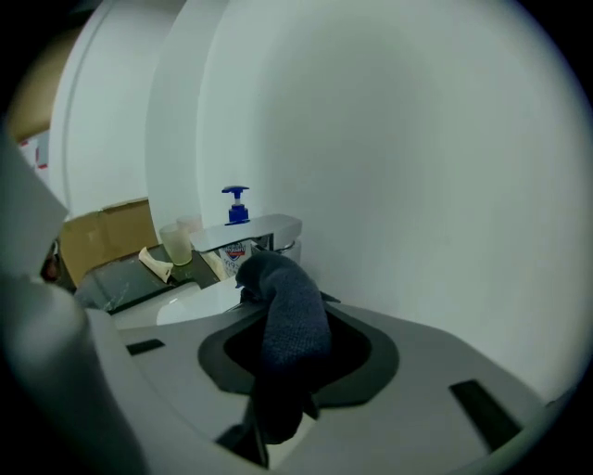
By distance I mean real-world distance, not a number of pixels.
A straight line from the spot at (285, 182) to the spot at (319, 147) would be 0.073 m long.
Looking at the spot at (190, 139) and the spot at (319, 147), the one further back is the spot at (190, 139).
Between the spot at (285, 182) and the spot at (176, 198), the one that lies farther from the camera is the spot at (176, 198).
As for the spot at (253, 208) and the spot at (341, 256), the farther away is the spot at (253, 208).
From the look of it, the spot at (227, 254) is 0.207 m from the camera.
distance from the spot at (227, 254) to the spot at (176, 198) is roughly 0.463 m
